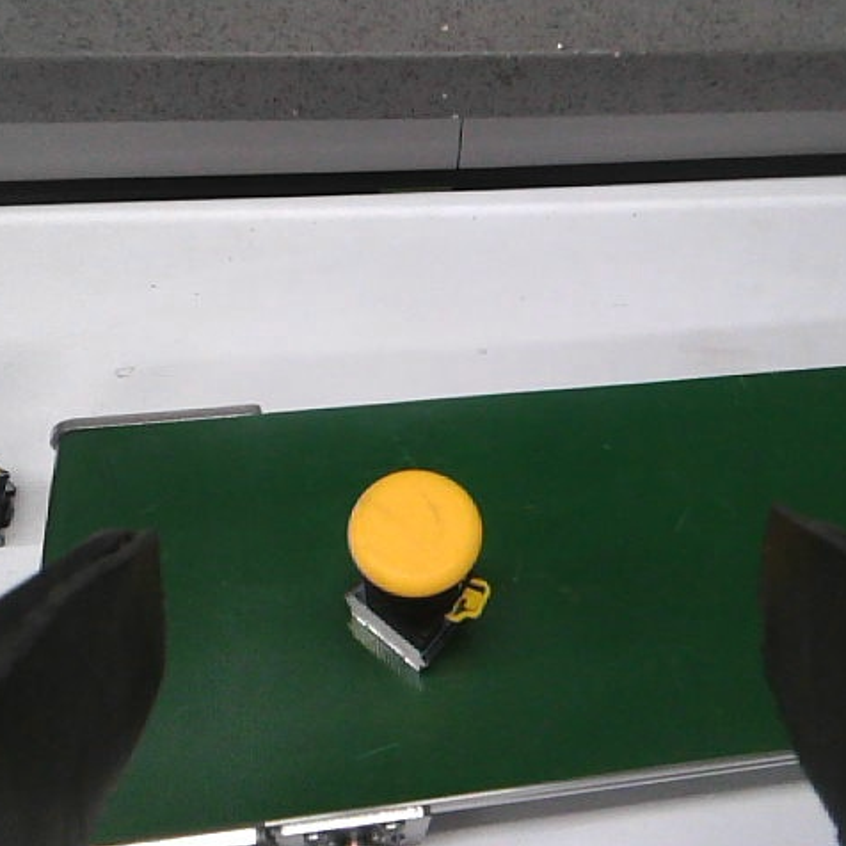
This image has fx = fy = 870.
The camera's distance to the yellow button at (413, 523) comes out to 0.26 m.
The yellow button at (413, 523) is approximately 0.04 m in width.
